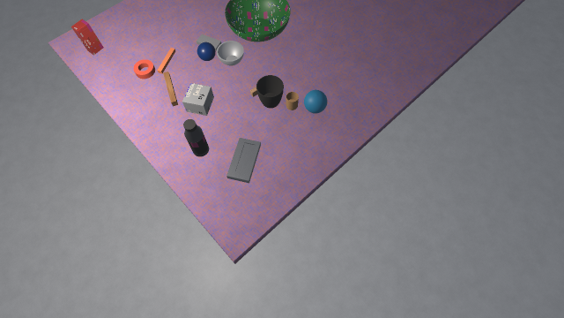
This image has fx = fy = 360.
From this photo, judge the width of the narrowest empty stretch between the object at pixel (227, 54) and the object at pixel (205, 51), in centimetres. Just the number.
1.0
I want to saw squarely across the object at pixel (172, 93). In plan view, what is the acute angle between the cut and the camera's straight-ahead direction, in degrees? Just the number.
70
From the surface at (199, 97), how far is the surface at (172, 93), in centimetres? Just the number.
10.5
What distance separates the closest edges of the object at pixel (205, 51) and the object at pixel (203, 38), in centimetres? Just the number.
1.2
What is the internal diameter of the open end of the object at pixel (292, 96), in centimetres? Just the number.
3.4
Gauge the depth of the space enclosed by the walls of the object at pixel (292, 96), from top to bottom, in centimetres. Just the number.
3.5
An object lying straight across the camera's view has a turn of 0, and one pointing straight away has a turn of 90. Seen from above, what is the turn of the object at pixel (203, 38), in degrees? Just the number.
25
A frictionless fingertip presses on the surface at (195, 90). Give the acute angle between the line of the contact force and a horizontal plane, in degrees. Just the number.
90
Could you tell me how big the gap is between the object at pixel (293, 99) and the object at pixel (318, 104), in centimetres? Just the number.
1.7
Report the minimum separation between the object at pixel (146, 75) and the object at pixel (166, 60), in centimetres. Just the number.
1.2
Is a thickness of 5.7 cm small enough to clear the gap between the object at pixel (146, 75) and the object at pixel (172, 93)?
No.
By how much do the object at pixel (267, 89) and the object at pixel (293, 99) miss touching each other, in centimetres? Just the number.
1.1
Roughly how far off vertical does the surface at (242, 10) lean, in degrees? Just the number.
44
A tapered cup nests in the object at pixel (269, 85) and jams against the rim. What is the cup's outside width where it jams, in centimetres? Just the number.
7.3
